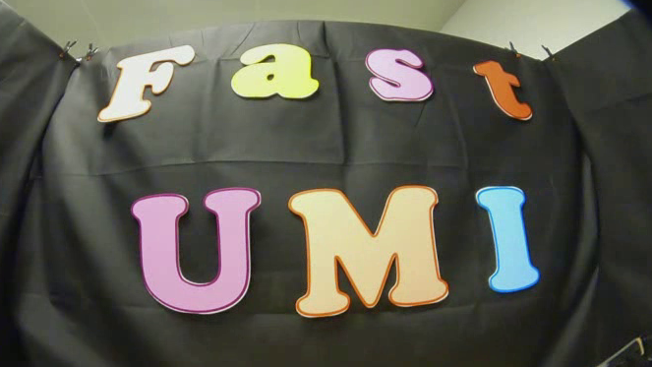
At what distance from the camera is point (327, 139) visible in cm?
73.1

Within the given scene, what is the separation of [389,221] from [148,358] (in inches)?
26.24

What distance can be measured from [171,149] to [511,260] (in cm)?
88.1

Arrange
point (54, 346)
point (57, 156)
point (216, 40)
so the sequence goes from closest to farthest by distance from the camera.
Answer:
point (54, 346) → point (57, 156) → point (216, 40)

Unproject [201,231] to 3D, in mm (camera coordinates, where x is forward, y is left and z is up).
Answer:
(629, 267, -112)

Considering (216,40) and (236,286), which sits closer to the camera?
(236,286)

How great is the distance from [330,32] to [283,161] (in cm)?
52.5

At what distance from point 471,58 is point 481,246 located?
68.3cm

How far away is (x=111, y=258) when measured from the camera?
0.59m

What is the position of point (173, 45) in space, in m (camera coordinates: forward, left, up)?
(0.847, 0.448, 0.538)

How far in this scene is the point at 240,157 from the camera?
2.292ft

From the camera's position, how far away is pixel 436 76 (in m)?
0.85

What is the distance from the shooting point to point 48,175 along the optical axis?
64.3 centimetres

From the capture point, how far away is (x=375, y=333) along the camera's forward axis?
0.59m

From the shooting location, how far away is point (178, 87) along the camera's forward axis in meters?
0.77

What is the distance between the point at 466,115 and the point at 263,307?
2.465ft

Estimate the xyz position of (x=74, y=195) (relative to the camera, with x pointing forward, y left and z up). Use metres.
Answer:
(0.634, 0.648, 0.004)

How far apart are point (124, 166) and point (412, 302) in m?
0.78

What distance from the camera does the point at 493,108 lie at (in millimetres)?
799

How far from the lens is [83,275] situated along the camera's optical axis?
566 mm

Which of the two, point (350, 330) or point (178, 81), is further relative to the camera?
point (178, 81)

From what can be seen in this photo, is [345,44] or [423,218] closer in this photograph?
[423,218]

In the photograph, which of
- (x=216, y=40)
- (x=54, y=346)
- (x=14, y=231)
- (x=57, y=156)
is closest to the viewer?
(x=54, y=346)
